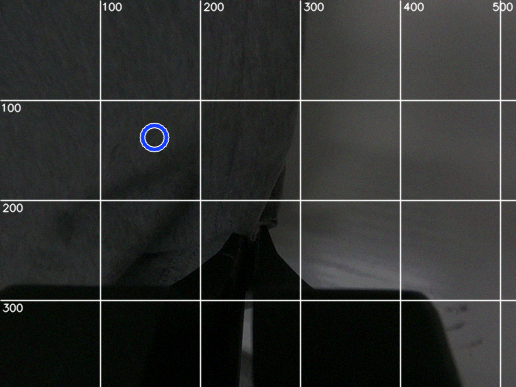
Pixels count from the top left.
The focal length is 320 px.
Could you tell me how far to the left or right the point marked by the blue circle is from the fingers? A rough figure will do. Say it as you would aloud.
four centimetres to the left
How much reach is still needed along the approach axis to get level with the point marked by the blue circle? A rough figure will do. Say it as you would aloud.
two centimetres
